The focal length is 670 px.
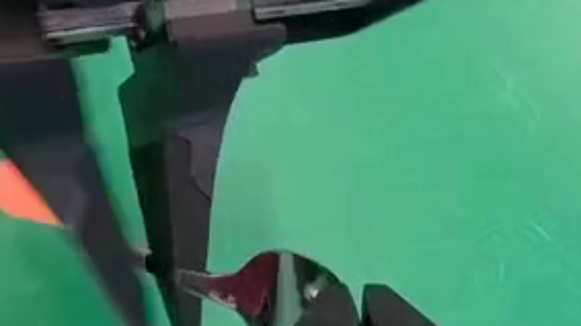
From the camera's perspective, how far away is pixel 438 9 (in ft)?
1.209

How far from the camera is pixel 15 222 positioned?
0.260m

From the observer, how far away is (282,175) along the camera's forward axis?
293 millimetres

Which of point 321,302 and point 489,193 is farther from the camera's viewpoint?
point 489,193

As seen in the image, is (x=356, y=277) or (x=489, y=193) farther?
(x=489, y=193)

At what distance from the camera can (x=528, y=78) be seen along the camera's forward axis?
35.2 cm

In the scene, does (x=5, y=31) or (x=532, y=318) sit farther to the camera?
(x=532, y=318)

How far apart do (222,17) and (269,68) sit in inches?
6.57

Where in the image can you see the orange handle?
[21,197]

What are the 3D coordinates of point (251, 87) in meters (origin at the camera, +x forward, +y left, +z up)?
(0.317, 0.018, 0.035)

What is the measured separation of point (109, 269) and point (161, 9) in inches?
2.53

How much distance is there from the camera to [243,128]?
0.994ft

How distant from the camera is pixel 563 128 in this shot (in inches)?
13.29

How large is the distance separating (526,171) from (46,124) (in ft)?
0.786

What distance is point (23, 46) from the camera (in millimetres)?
137

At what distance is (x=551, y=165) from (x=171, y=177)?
0.221 metres

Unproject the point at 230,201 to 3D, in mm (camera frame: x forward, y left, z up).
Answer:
(281, 25, -17)

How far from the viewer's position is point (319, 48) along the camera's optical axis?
0.338m
